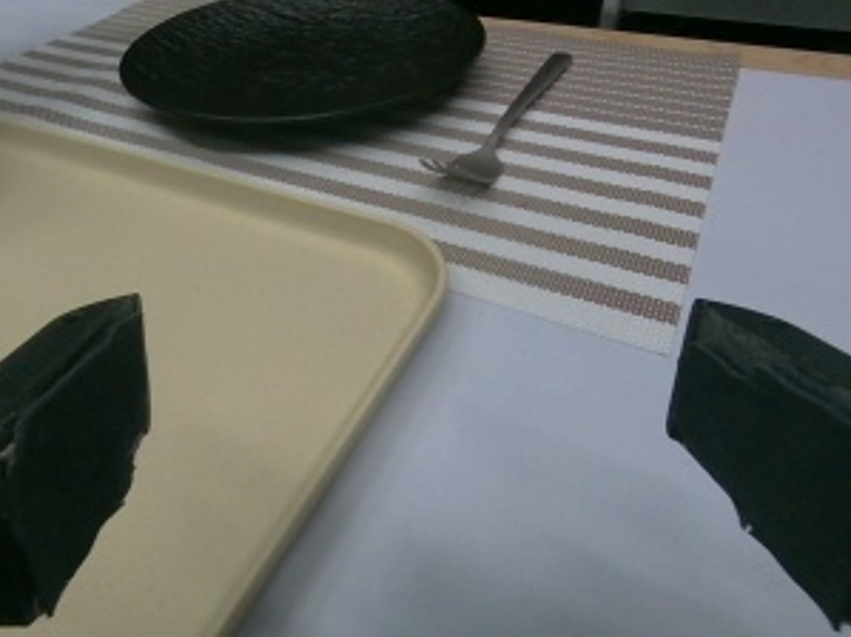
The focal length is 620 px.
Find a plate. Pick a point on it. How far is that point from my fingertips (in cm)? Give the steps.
Where the fingertips would meet: pixel (395, 331), depth ≈ 11.2 cm
Plate: pixel (305, 49), depth ≈ 38.4 cm
Ahead = object depth - fingertip depth = 38.4 - 11.2 = 27.2 cm
Right of the fingertips ≈ -3.4 cm
Down from the fingertips ≈ -15.9 cm
Distance = √(ahead² + right² + down²) = √(27.2² + (-3.4)² + (-15.9)²) = 31.7 cm
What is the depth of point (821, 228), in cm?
23.4
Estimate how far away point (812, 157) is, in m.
0.27
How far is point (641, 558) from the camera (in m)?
0.15
